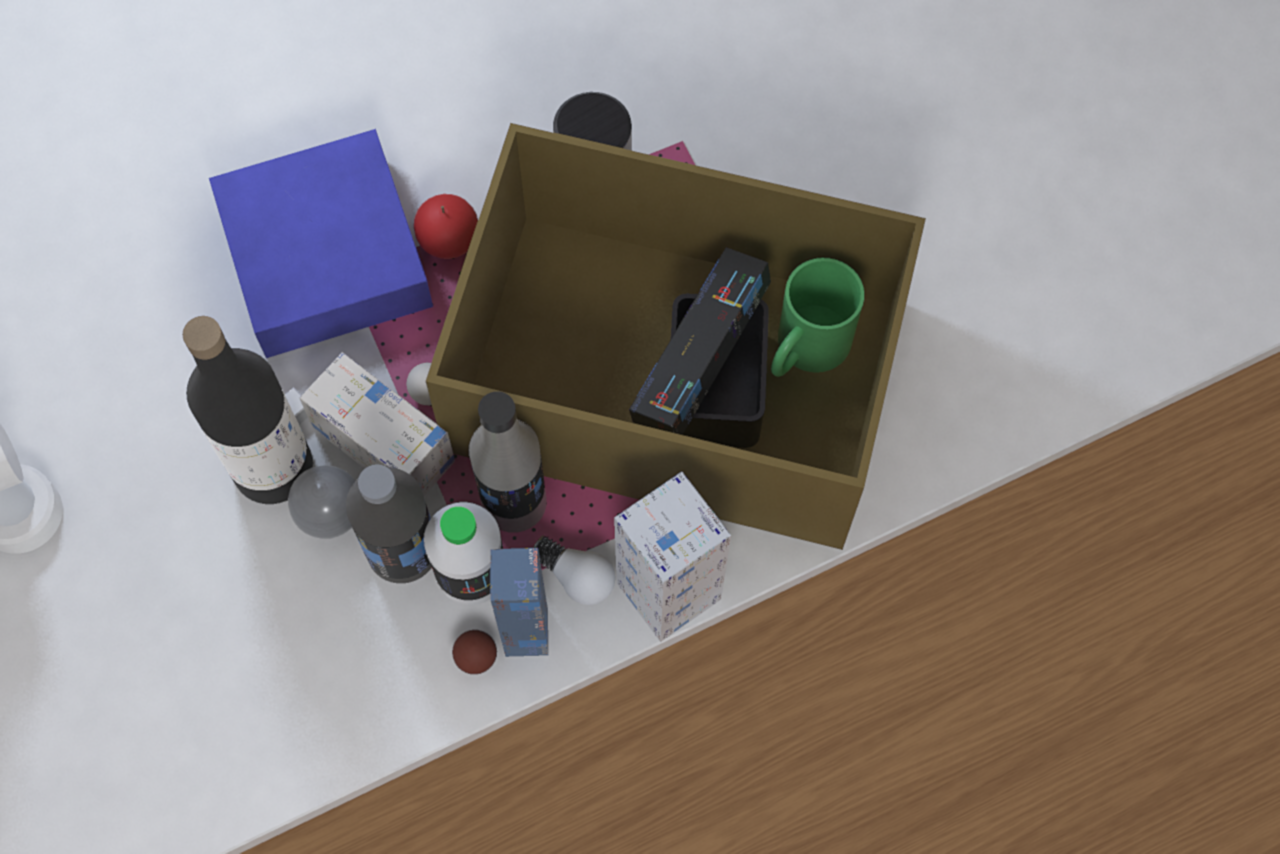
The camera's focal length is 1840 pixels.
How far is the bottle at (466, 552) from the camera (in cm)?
159.1
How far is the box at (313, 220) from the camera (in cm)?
180.1
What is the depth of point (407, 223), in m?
1.741
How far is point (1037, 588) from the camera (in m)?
2.469
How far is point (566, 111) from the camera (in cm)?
172.5
